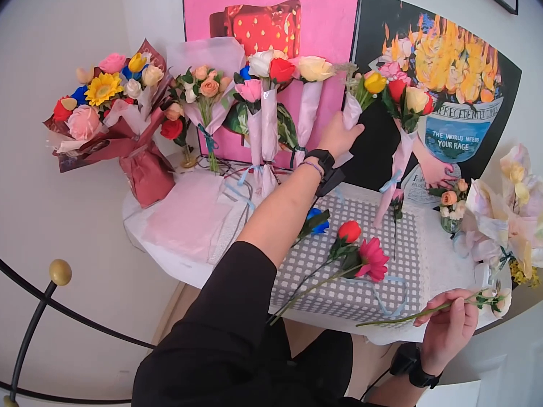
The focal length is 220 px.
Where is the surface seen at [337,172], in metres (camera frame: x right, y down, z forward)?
(0.132, -0.062, 0.427)

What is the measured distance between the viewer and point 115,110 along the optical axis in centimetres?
34.3

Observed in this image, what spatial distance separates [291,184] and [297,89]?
31.3 cm

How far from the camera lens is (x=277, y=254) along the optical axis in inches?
12.32

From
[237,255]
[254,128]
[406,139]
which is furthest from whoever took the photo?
[254,128]

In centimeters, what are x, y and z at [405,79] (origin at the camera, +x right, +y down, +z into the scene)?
(30.9, -29.6, 39.0)

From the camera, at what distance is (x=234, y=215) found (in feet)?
1.89

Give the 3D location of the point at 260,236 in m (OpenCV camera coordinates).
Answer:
(-0.015, 0.044, 0.300)

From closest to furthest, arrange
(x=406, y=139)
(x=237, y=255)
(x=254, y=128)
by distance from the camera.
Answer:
1. (x=237, y=255)
2. (x=406, y=139)
3. (x=254, y=128)

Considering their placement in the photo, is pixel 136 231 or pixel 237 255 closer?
pixel 237 255

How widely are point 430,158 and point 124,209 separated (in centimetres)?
92.9

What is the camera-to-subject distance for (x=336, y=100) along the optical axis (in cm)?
49.8

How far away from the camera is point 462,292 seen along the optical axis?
169 millimetres

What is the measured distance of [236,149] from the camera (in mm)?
705

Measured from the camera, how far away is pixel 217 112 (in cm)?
56.8

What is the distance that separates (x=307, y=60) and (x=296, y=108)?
180 mm

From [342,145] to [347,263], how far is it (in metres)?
0.25

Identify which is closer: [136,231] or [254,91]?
[254,91]

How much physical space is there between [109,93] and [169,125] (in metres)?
0.21

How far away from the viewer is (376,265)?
0.42 metres

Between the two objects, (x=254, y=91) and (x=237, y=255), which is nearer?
(x=237, y=255)

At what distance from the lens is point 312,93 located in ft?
1.47

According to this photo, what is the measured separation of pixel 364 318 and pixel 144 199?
0.70 m
